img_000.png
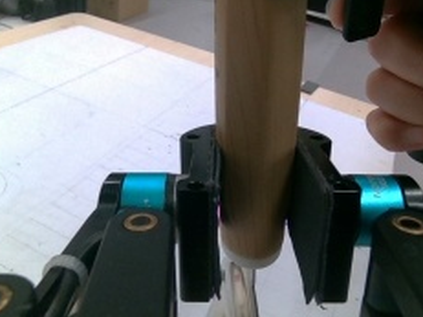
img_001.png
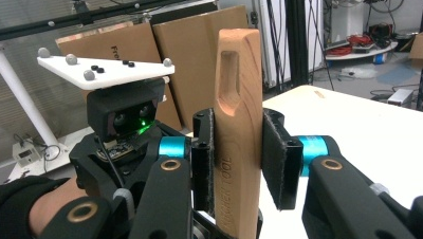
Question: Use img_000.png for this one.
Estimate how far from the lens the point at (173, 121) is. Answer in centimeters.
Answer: approx. 42.6 cm

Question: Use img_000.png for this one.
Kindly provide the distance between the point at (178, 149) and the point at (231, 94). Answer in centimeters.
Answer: approx. 30.0 cm

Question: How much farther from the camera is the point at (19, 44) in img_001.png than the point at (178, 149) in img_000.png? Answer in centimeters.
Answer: 156.6 cm

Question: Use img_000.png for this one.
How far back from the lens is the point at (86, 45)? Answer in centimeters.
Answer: approx. 56.5 cm

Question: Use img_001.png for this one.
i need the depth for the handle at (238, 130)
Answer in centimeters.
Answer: approx. 9.3 cm

